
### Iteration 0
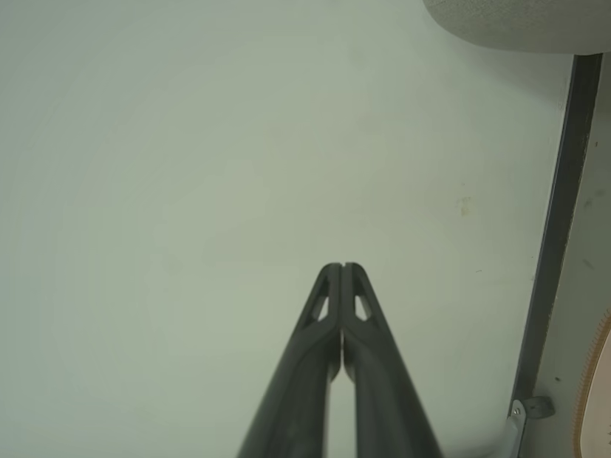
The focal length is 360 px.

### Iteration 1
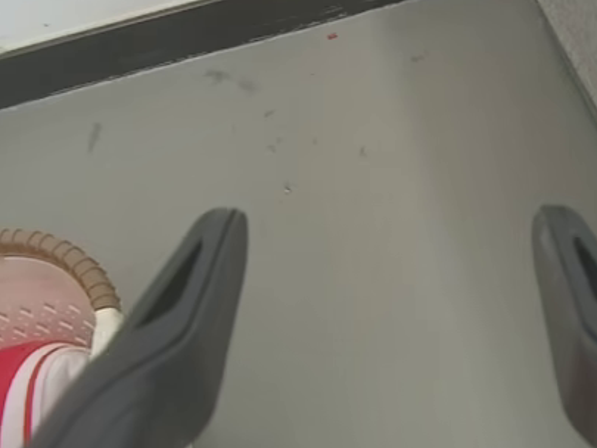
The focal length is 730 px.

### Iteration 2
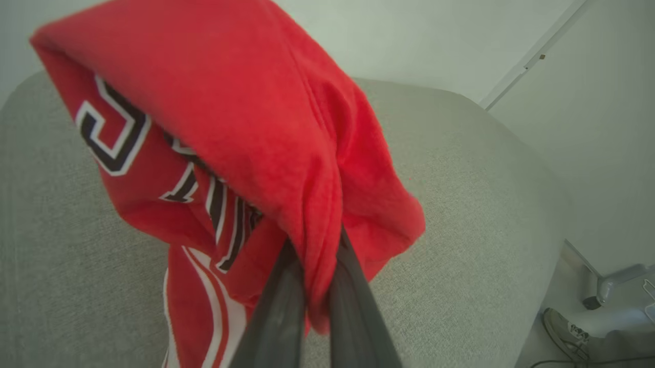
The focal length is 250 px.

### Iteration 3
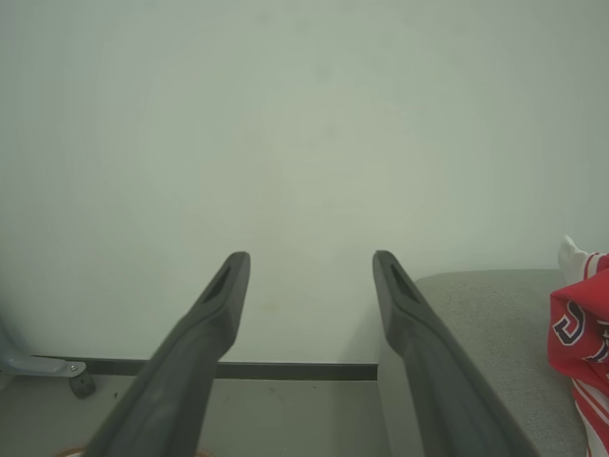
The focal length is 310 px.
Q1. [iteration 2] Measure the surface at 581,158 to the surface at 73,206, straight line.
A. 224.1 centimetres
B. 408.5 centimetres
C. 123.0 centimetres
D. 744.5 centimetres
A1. C

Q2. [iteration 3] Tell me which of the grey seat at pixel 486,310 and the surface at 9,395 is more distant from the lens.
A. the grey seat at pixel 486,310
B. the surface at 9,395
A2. B

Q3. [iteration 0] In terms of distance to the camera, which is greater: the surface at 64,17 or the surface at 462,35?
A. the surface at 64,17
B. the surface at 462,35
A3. A

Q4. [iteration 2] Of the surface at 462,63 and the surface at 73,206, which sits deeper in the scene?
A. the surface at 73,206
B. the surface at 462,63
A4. B

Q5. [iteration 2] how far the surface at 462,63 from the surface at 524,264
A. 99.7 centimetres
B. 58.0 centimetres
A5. B

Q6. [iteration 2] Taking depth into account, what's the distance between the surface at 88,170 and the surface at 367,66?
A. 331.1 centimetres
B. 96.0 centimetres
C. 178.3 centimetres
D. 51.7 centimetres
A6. D

